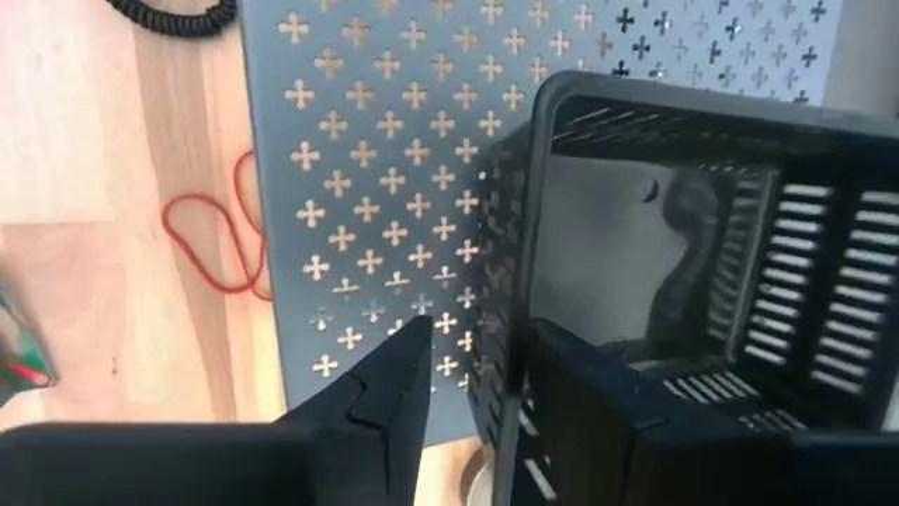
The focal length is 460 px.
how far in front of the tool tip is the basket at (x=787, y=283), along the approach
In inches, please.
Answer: about 2.5 in
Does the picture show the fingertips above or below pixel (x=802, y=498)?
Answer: above
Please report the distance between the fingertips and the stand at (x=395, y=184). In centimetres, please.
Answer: about 5.3 cm
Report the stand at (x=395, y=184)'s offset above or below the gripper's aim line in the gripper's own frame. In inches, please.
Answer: up: 1.1 in
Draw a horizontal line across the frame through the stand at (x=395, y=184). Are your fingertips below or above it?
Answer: below
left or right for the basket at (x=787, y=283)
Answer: right
